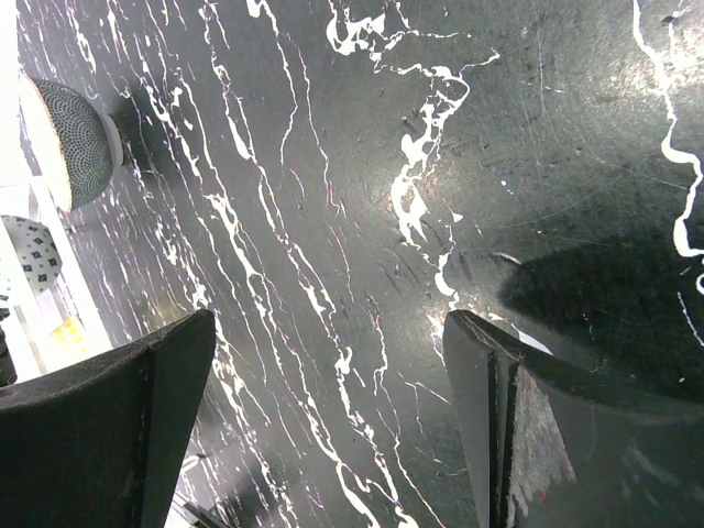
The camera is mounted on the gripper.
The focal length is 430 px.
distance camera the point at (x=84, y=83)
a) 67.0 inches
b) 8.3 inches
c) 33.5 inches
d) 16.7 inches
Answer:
d) 16.7 inches
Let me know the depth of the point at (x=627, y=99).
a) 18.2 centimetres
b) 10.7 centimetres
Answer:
b) 10.7 centimetres
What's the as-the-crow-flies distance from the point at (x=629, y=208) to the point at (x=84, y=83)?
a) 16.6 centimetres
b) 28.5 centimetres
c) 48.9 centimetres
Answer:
c) 48.9 centimetres
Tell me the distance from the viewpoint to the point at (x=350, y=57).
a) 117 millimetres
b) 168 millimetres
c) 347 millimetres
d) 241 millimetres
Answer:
b) 168 millimetres
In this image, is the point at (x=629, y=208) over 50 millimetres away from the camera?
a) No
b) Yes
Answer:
b) Yes
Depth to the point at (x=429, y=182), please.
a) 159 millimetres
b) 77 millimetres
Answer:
a) 159 millimetres
